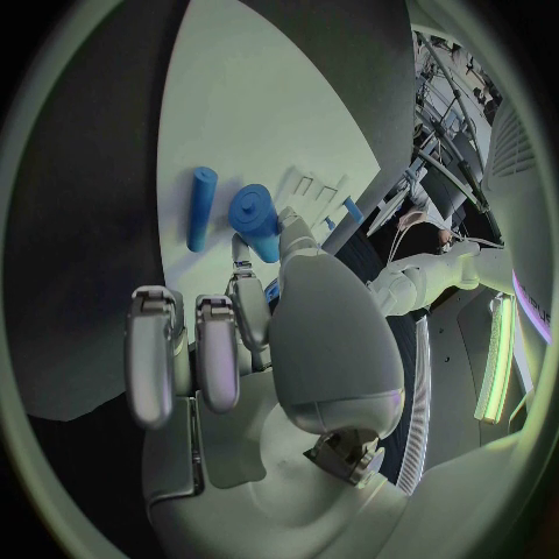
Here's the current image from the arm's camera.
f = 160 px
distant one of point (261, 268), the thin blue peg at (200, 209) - Point (261, 268).
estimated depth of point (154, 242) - 4 in.
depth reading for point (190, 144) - 3 in.
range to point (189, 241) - 4 in.
